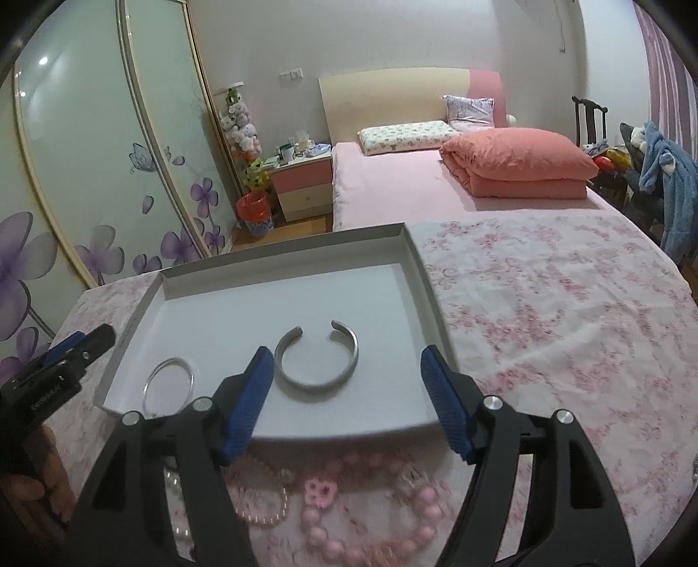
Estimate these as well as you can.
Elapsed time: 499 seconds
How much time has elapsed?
The elapsed time is 499 seconds.
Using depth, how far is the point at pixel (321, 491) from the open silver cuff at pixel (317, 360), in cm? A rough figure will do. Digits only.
10
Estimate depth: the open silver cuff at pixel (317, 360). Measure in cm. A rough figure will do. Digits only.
21
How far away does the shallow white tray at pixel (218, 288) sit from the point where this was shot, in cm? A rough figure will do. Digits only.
30
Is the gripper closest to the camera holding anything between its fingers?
No, its fingers are open and nothing is held between them.
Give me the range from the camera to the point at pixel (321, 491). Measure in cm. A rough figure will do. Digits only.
13
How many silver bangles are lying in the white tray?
Two
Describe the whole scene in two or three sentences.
A shallow white tray with silver bangles in it sits on a pink and white floral surface, with beaded bracelets in front of it. Behind is a bedroom with a pink bed, a small nightstand and sliding wardrobe doors decorated with purple flowers. Black gripper fingers with blue pads are visible at the bottom of the view.
